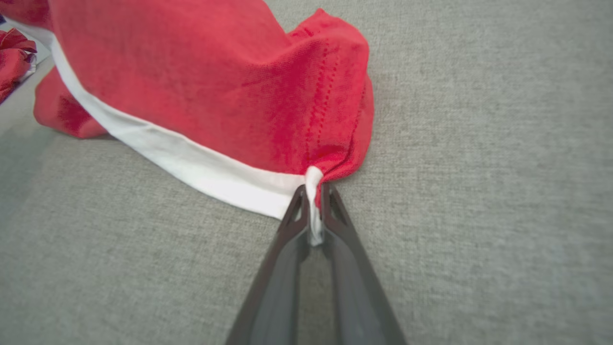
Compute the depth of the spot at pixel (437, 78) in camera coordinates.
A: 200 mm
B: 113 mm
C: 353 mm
B
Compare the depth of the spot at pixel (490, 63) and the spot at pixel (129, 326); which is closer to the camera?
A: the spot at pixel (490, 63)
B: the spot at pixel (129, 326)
B
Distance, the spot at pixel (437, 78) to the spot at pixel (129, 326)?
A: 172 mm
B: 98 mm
A
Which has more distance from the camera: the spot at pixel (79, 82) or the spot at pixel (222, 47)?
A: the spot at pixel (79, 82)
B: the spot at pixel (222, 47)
A
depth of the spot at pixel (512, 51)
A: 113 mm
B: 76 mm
A
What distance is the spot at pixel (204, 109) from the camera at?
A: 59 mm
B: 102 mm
B
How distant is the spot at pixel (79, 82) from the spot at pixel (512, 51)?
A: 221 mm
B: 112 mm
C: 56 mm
A
